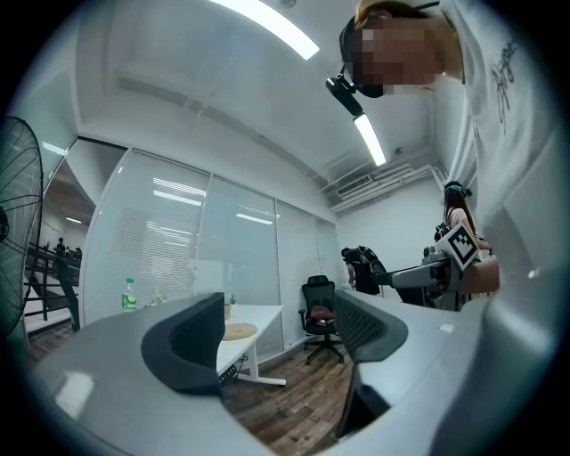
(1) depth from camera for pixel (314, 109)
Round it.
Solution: 66 in
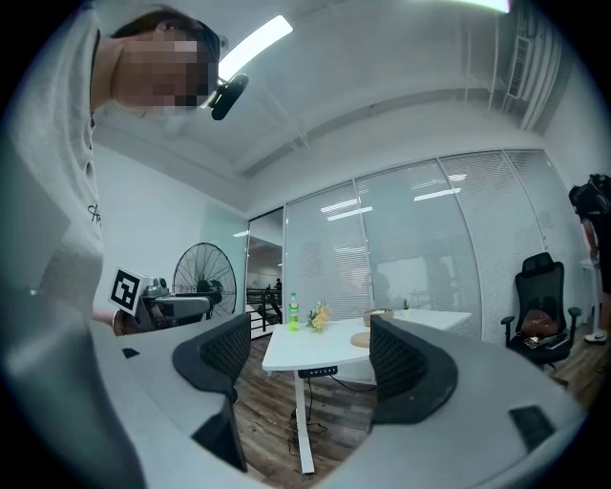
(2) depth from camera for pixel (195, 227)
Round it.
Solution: 67 in
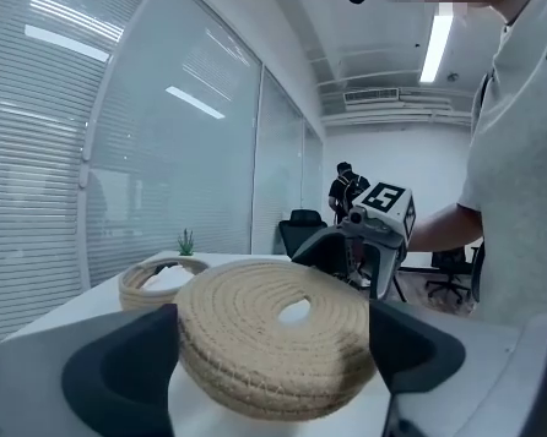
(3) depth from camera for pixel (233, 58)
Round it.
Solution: 42 in
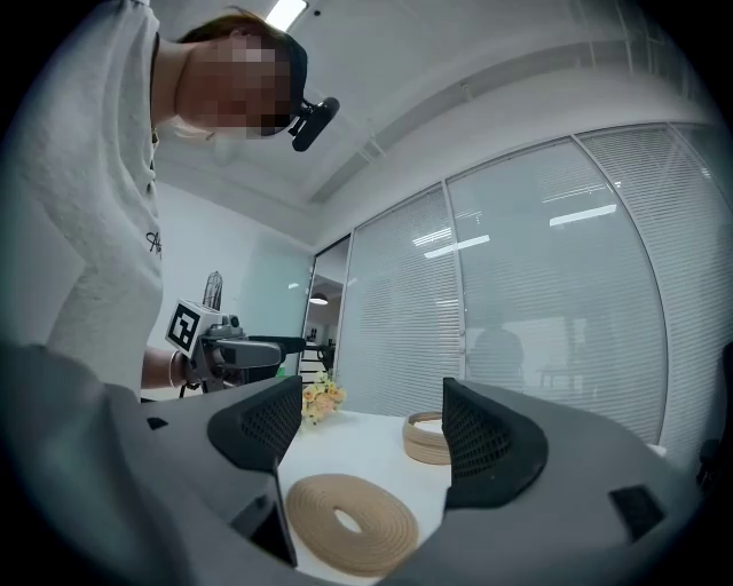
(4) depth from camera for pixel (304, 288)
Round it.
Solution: 90 in
